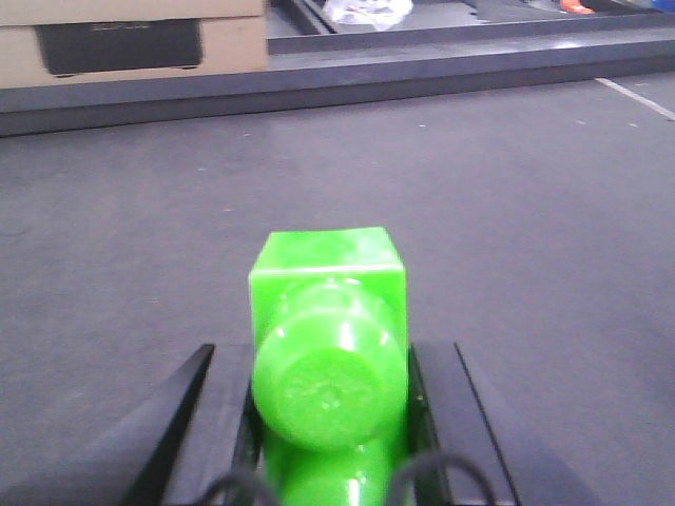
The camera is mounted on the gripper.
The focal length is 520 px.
### closer one? pixel (199, 35) / pixel (415, 36)
Tell me briefly.
Pixel (199, 35) is closer to the camera.

### Distance of pixel (577, 413) from the lens, in cm? Tell me briefly.
Looks like 47.3 centimetres.

### Determine whether pixel (114, 278) is located at a distance greater than 30 centimetres from the camera.
yes

### So how far away from us is pixel (328, 69) in this picture, in cm? Tell me briefly.
The depth is 94.8 centimetres.

### Which is the more faraway one, pixel (229, 150) or pixel (102, 202)? Tell me briefly.
Pixel (229, 150), by depth.

